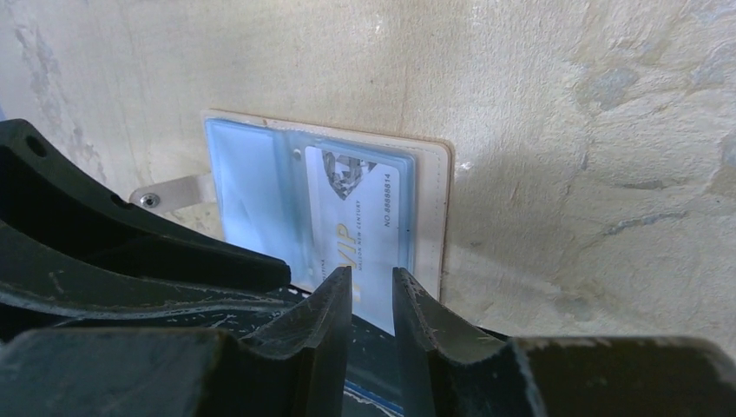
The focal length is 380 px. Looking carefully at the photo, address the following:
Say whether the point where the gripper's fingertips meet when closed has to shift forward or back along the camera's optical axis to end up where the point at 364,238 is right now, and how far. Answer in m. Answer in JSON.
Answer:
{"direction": "forward", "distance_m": 0.032}

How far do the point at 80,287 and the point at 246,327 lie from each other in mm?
61

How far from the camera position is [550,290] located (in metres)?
0.145

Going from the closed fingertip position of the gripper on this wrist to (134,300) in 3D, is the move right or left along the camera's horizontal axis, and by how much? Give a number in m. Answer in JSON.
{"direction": "left", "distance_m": 0.075}

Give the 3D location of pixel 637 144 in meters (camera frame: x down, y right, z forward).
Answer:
(-0.021, 0.078, 0.111)

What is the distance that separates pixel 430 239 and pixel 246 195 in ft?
0.384

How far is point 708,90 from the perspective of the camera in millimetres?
98

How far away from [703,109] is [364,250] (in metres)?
0.133

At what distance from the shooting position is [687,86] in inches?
3.92

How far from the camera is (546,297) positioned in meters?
0.147

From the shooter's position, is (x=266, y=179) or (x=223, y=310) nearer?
(x=223, y=310)

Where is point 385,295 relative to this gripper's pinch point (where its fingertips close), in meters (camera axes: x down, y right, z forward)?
(0.014, 0.007, 0.039)

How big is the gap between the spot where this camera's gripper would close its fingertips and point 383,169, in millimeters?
47

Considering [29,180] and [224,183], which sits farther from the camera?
[224,183]

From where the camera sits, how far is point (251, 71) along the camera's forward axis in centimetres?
19.1

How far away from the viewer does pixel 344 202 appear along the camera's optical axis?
0.180m

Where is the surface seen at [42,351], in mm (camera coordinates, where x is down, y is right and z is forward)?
(12, -29, 32)

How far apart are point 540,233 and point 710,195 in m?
0.049

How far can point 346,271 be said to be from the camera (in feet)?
0.446

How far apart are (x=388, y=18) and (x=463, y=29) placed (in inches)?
1.20

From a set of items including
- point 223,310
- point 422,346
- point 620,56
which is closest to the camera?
point 422,346

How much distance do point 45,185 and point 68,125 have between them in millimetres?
319

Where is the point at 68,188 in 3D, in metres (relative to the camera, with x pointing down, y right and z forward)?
(-0.009, -0.105, 0.128)

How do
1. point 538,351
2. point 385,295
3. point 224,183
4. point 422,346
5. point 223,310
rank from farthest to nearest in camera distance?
1. point 224,183
2. point 385,295
3. point 223,310
4. point 422,346
5. point 538,351

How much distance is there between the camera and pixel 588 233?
128 mm

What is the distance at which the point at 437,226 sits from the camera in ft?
0.535

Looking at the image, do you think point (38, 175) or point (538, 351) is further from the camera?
point (38, 175)
